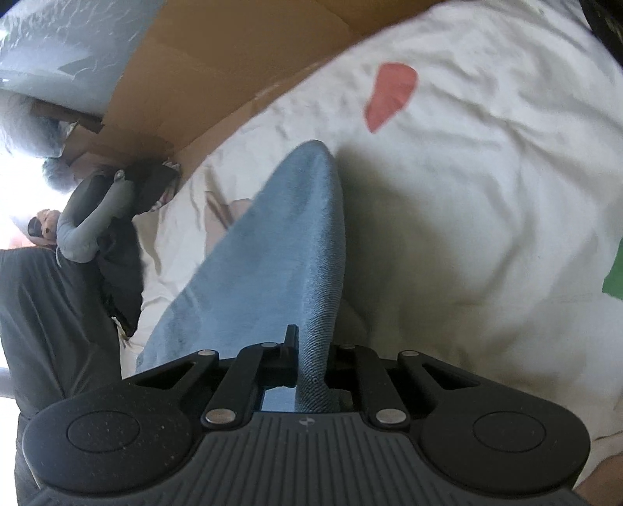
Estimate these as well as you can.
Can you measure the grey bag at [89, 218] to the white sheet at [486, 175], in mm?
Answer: 728
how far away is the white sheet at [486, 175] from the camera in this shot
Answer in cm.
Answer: 16.8
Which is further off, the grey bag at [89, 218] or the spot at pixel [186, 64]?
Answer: grey bag at [89, 218]
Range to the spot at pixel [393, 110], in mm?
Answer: 226
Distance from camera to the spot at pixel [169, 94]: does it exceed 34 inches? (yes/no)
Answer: no
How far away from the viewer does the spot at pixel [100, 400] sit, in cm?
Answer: 5.2
